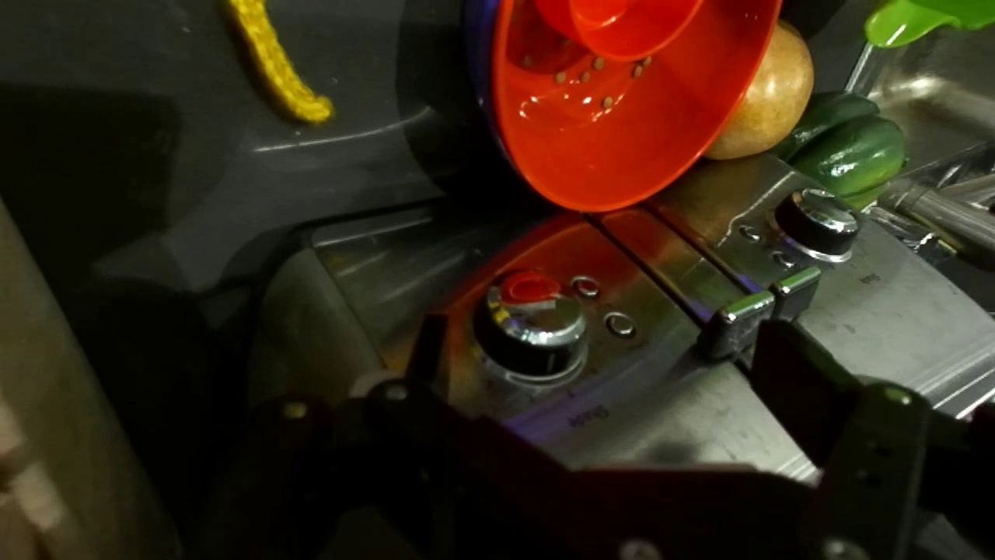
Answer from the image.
Is the round chrome knob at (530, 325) over 20 mm across?
A. No
B. Yes

B. Yes

Down or up in the picture: which way must the red bowl at (606, 129) go to end up at the round chrome knob?
A. down
B. up

A. down

Judging by depth from the camera, is the round chrome knob closer or farther than the red bowl at (606, 129)?
A. farther
B. closer

B. closer

